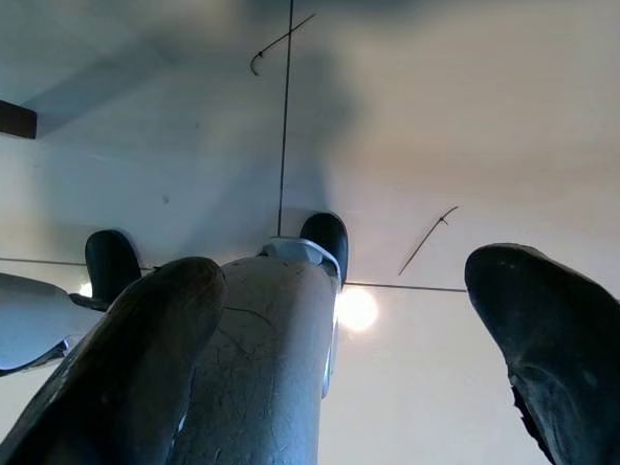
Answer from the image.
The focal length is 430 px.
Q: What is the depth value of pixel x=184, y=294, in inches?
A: 3.2 inches
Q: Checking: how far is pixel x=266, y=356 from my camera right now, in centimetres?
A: 12.7 centimetres
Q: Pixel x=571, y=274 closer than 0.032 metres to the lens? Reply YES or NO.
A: NO
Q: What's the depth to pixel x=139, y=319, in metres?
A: 0.070 metres
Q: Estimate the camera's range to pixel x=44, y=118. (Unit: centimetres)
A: 66.2 centimetres
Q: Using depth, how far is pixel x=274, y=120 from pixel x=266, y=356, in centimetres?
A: 52.3 centimetres
